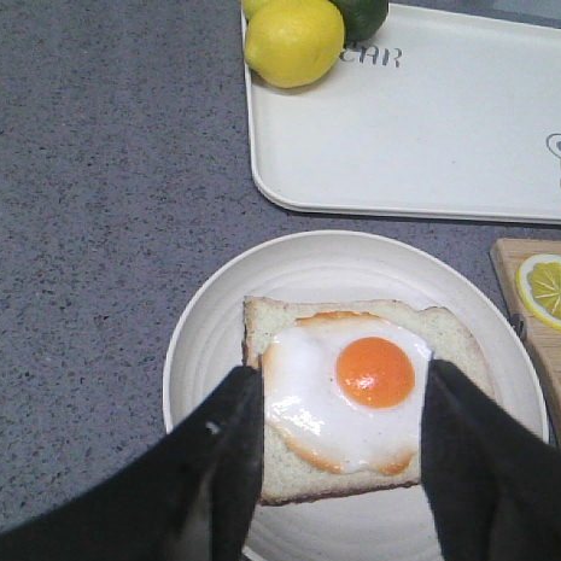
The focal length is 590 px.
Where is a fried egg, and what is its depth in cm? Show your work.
Position in the image: (344, 373)
Edges: (331, 470), (352, 312)
Size in pixels = √((352 - 331)² + (470 - 312)²) = 159 px
Actual size ≈ 8.7 cm
Depth = focal length · actual size / size in pixels = 590 · 8.7 / 159 = 32.3 cm
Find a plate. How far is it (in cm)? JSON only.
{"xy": [379, 536], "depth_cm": 28.5}
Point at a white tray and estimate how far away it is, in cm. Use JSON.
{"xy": [459, 117], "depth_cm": 49.7}
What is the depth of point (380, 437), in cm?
29.1
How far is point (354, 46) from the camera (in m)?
0.524
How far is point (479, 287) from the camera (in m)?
0.394
